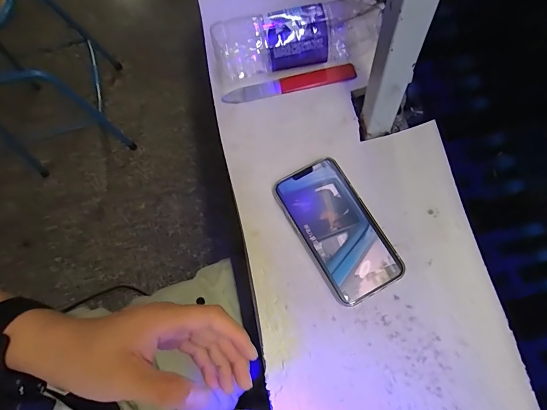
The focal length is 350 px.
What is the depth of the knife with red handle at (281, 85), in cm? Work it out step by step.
Opposite edges: (221, 98), (355, 70)
Real size across the view ~ 17.4 cm
Size in the image = sqrt((355 - 221)**2 + (98 - 70)**2) = 137 px
Distance = focal length * real size / size in the image = 350 * 17.4 / 137 = 44.5 cm
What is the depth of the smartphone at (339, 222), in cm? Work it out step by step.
Opposite edges: (301, 169), (376, 291)
Real size across the view ~ 15.9 cm
Size in the image = sqrt((376 - 301)**2 + (291 - 169)**2) = 143 px
Distance = focal length * real size / size in the image = 350 * 15.9 / 143 = 38.9 cm
